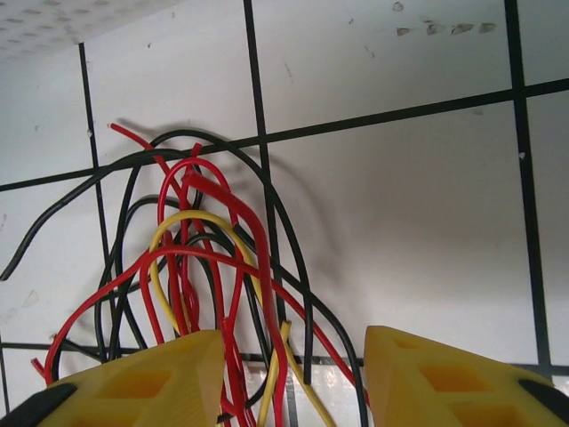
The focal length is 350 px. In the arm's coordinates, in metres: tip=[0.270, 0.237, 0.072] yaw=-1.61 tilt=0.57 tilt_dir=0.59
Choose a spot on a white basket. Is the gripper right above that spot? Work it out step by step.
White basket: at (34, 26)
Spot straight below the gripper: (340, 295)
Error right in the image ≈ -0.122 m
Error up in the image ≈ 0.117 m
Image right, in the arm's axes = (cos(yaw), sin(yaw)) = (cos(-1.61), sin(-1.61)) = (-0.039, -0.999)
Image up, in the arm's axes = (-sin(yaw), cos(yaw)) = (0.999, -0.039)
Move = error right · image right + error up · image up = -0.122 · (-0.039, -0.999) + 0.117 · (0.999, -0.039) = (0.122, 0.117) m
Goal = tip + move = (0.270, 0.237) + (0.122, 0.117) = (0.392, 0.354) m
Length of the move = √(0.122² + 0.117²) = 0.169 m
Lined up (within 0.02 m)? 0.169 ≥ 0.02, so no
